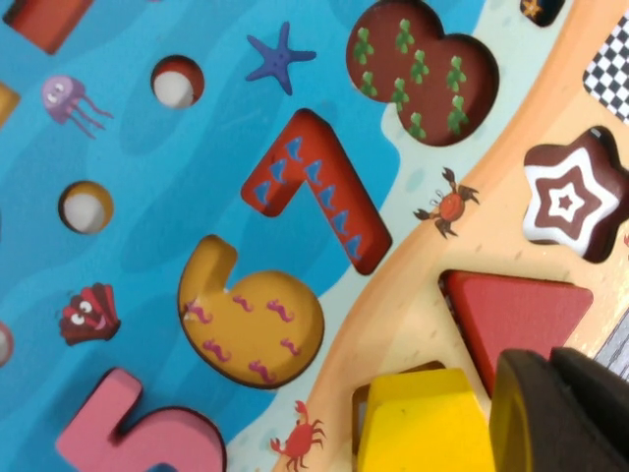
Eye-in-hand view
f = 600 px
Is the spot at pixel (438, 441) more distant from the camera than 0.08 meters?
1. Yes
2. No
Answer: 1.
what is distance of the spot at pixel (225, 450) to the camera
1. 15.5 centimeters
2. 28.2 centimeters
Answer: 1.
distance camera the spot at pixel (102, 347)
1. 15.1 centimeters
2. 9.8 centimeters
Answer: 1.
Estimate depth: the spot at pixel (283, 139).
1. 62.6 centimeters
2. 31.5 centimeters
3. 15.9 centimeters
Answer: 3.
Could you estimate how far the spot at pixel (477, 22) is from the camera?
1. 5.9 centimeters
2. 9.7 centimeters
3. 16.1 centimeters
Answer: 3.
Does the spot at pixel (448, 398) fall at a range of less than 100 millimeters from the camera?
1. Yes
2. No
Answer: 2.
